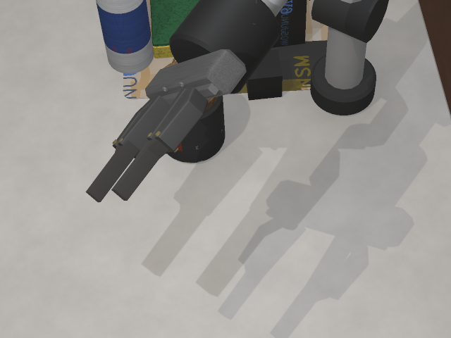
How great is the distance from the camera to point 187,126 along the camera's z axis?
0.83m

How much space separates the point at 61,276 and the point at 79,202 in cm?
9.9

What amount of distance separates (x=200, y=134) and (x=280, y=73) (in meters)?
0.14

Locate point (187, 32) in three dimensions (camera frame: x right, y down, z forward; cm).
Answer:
(-3.1, -11.2, 87.0)

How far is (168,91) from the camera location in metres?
0.90

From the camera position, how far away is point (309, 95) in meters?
1.33

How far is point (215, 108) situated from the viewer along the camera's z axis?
1.21 m

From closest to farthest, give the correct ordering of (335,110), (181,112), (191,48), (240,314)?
(181,112), (191,48), (240,314), (335,110)

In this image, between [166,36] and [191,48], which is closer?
[191,48]

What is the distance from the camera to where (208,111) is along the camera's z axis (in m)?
1.21

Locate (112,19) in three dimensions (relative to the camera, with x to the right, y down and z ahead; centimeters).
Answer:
(-13.6, -18.0, 127.5)

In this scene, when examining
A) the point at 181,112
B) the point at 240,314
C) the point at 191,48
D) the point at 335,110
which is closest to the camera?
the point at 181,112

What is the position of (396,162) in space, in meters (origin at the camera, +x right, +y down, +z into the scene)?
(0.205, -0.008, 1.274)

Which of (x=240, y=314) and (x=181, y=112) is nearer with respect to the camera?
(x=181, y=112)

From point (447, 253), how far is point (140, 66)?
451 millimetres

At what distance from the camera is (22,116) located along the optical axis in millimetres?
1331

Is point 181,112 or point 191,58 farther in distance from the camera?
point 191,58

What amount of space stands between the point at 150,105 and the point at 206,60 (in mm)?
79

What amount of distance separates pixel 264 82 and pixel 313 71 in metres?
0.06

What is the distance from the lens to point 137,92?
4.410 feet

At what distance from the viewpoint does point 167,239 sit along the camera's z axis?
1.23 m

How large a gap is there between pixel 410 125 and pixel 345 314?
270 millimetres

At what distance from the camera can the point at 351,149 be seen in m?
1.29
